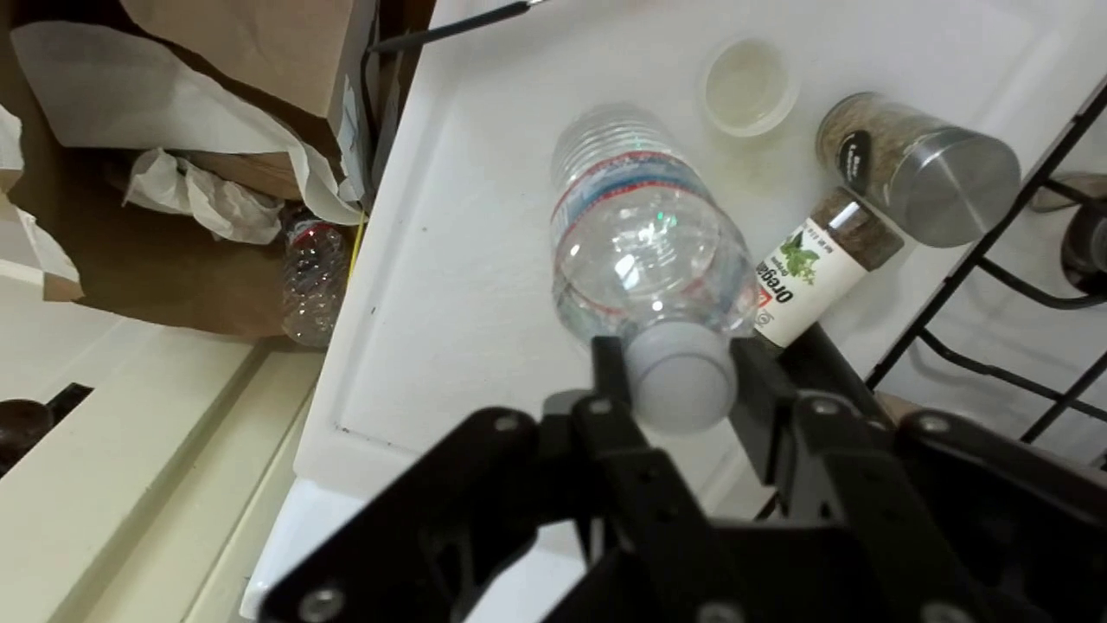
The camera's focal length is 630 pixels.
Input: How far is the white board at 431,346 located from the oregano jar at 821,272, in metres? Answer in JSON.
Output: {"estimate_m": 0.220}
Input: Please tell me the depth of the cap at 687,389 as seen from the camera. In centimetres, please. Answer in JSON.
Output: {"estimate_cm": 15.4}
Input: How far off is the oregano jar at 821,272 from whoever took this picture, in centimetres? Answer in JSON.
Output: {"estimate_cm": 31.3}
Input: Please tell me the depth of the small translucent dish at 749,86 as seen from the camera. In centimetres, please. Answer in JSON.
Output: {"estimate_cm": 30.2}
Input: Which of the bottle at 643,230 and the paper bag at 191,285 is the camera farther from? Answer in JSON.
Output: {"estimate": "paper bag"}
